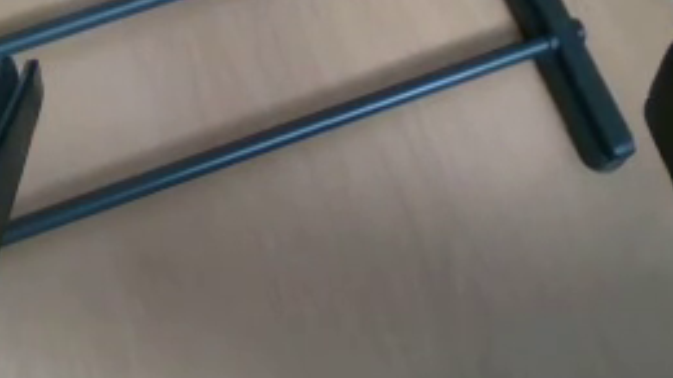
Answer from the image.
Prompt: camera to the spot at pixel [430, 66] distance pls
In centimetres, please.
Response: 79.0

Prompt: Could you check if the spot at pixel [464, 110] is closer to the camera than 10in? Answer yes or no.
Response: No

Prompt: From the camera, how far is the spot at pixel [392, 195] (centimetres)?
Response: 76.0

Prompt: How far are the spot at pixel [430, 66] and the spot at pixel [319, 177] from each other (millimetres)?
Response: 149

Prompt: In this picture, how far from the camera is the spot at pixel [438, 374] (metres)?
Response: 0.730

